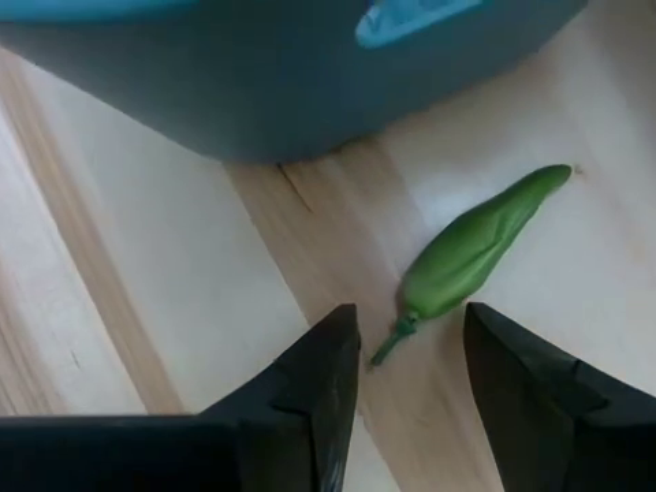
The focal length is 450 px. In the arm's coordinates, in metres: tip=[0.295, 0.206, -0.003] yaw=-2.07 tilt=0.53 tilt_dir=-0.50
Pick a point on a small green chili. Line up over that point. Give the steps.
Small green chili: pixel (481, 253)
Spot straight below the gripper: (412, 323)
Gap right in the picture: about 0.017 m
Gap up in the picture: about 0.017 m
Picture right, in the arm's axes = (cos(yaw), sin(yaw)) = (cos(-2.07), sin(-2.07)) = (-0.479, -0.878)
Picture up, in the arm's axes = (-sin(yaw), cos(yaw)) = (0.878, -0.479)
Move = gap right * picture right + gap up * picture up = 0.017 * (-0.479, -0.878) + 0.017 * (0.878, -0.479) = (0.007, -0.023) m
Target = tip + move = (0.295, 0.206) + (0.007, -0.023) = (0.302, 0.183) m
Distance to move = sqrt(0.007^2 + (-0.023)^2) = 0.024 m
Lined up to begin with (within 0.02 m)? 0.024 >= 0.02, so no
